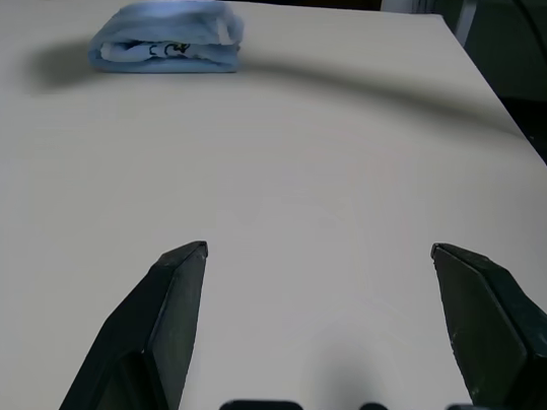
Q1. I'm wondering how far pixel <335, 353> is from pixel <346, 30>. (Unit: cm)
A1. 53.3 centimeters

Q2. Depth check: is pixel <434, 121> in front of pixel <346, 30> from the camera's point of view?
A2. yes

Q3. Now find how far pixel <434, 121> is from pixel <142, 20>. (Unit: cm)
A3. 31.4 centimeters

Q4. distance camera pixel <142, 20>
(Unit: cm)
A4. 42.4 centimeters

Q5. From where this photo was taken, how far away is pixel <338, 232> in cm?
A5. 24.7 centimeters

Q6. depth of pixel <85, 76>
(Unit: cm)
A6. 42.3 centimeters

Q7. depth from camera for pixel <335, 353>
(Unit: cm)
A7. 18.1 centimeters

